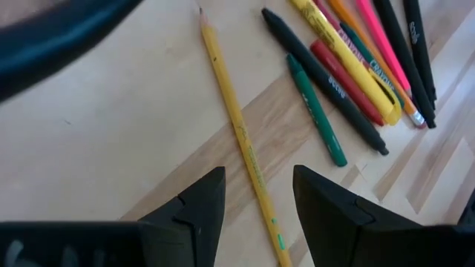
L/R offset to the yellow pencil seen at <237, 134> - left 1.1 cm
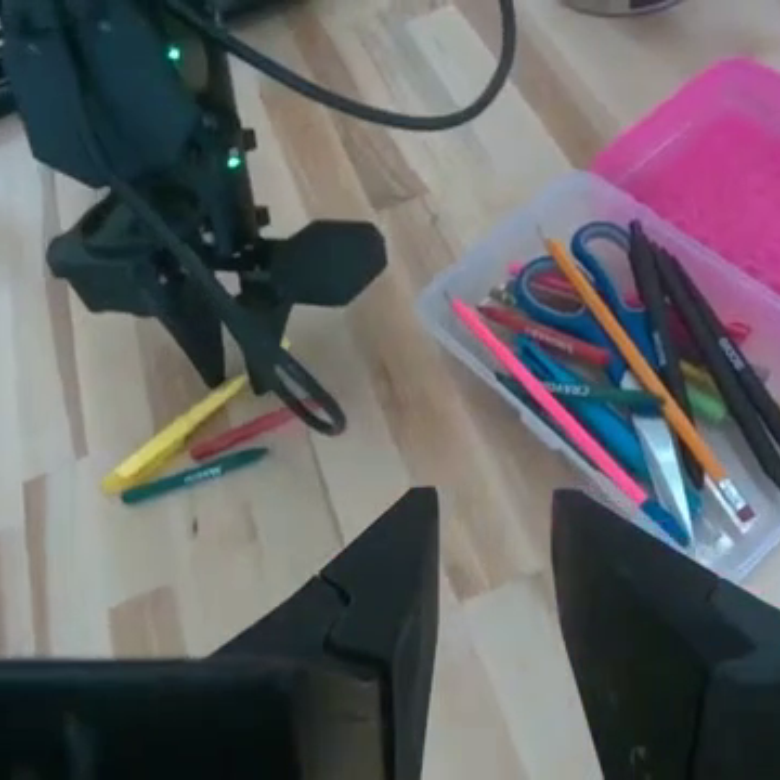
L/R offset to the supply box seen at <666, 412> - right 10.5 cm
